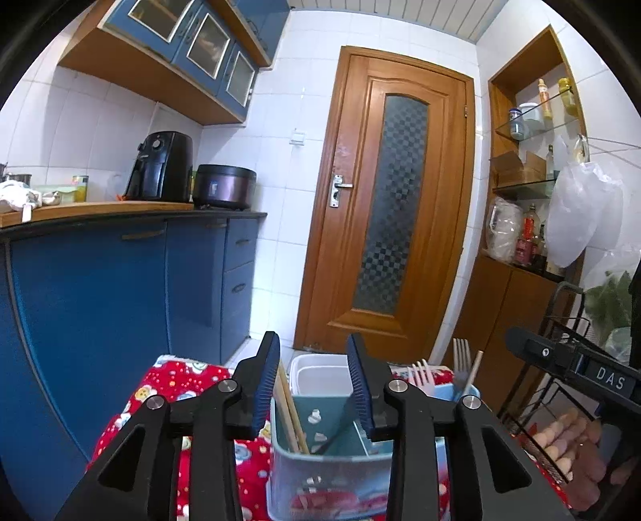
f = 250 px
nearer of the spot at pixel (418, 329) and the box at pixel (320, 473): The box at pixel (320, 473)
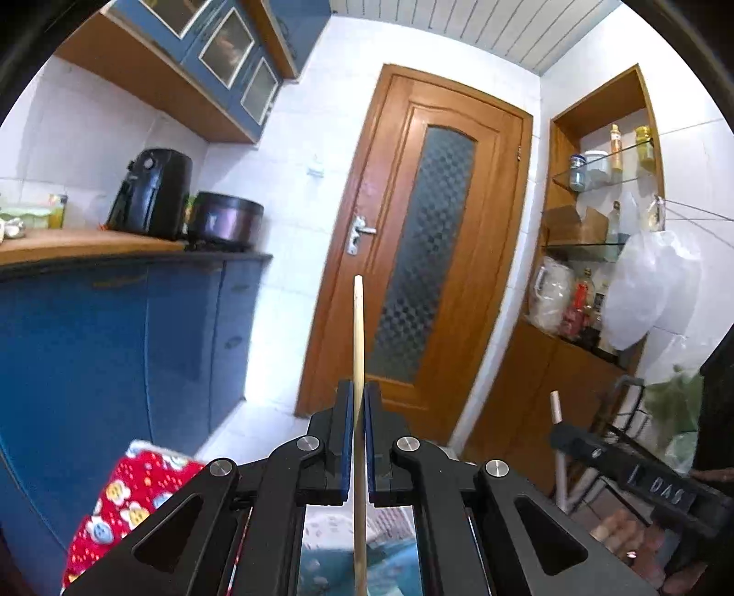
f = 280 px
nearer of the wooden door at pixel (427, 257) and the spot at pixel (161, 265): The spot at pixel (161, 265)
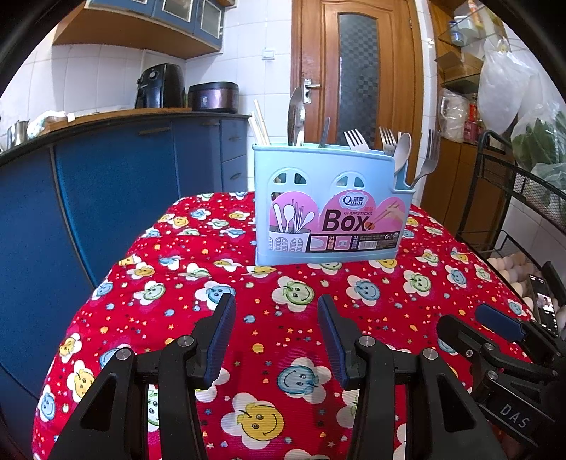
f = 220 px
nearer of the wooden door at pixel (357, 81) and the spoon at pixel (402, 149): The spoon
